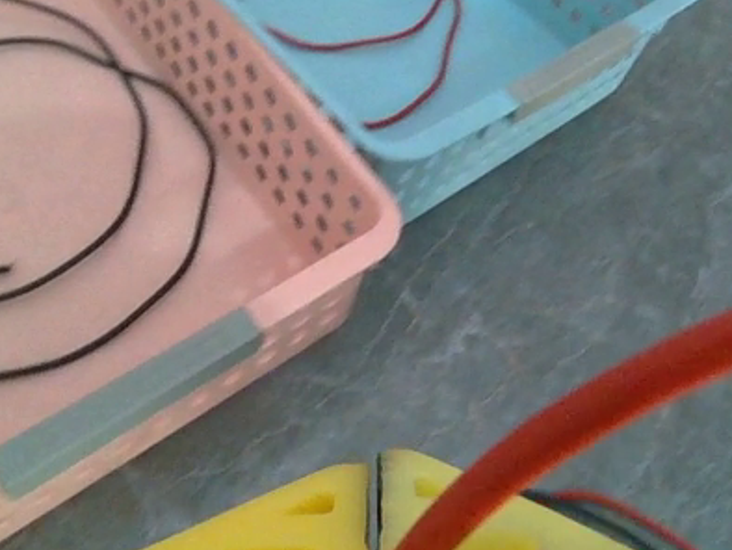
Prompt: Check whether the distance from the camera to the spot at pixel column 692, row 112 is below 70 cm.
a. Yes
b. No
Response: a. Yes

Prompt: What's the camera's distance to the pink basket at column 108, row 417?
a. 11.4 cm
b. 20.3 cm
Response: b. 20.3 cm

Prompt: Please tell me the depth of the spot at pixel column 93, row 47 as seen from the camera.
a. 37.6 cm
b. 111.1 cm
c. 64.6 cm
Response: a. 37.6 cm

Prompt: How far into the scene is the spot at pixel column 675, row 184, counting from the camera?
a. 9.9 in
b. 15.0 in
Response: b. 15.0 in

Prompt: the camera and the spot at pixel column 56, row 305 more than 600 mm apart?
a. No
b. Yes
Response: a. No

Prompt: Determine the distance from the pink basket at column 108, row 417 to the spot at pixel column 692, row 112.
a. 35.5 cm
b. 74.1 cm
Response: a. 35.5 cm

